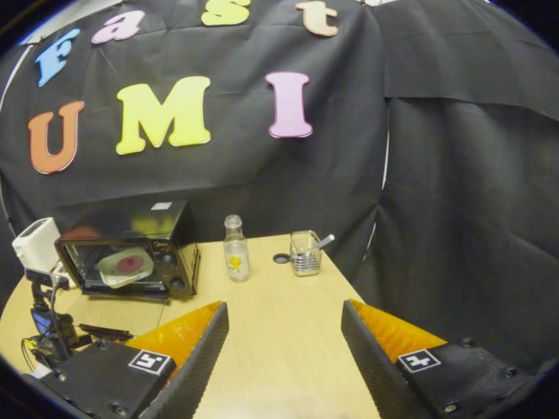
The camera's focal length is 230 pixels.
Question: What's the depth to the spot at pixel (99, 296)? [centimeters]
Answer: I'd say 41.9cm.

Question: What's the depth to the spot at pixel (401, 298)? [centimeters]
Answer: I'd say 77.6cm.

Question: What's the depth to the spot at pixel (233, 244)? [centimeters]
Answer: I'd say 51.3cm.

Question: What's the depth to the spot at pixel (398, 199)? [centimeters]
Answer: I'd say 80.5cm.

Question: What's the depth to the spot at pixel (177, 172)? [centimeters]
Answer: I'd say 72.6cm.

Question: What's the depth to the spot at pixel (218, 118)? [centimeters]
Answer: I'd say 69.4cm.

